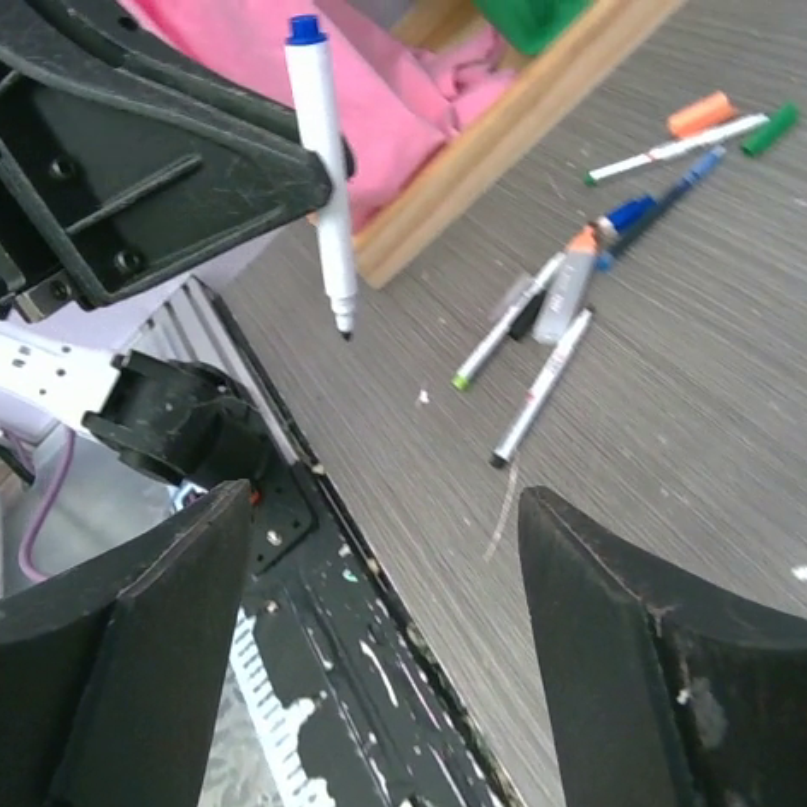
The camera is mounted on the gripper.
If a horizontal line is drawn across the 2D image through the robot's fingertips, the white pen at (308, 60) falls above it.
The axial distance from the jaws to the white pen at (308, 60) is 0.078 meters.
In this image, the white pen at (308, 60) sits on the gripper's left.
